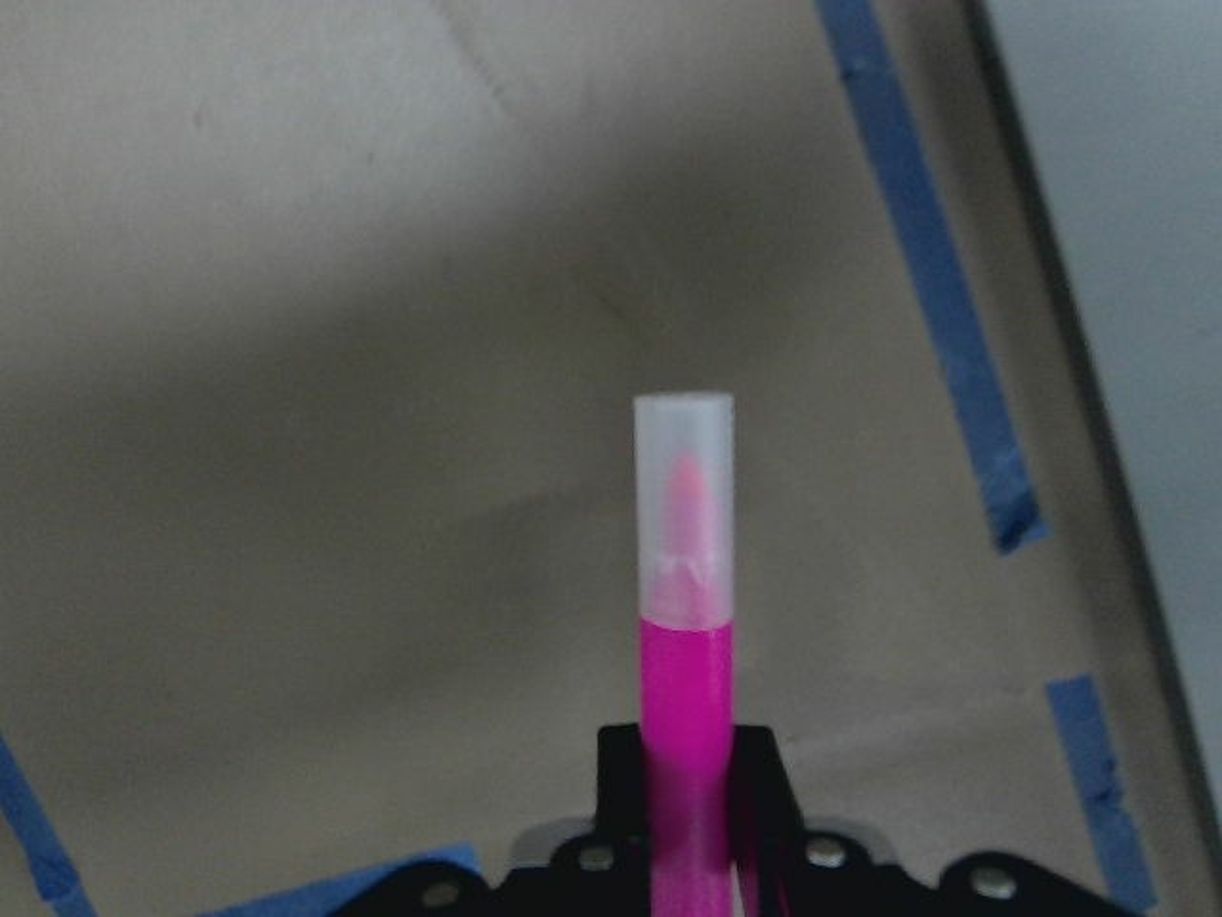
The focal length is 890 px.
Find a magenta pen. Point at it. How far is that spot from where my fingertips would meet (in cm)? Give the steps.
Where the fingertips would meet: pixel (684, 779), depth ≈ 16.0 cm
Magenta pen: pixel (684, 430), depth ≈ 14.1 cm
Forward = object depth - fingertip depth = 14.1 - 16.0 = -1.9 cm
Right of the fingertips ≈ -0.2 cm
Down from the fingertips ≈ -6.2 cm
Straight-line distance = √(forward² + right² + down²) = √((-1.9)² + (-0.2)² + (-6.2)²) = 6.5 cm
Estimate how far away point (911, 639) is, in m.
0.191
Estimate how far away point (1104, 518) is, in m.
0.183
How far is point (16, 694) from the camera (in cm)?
21.0
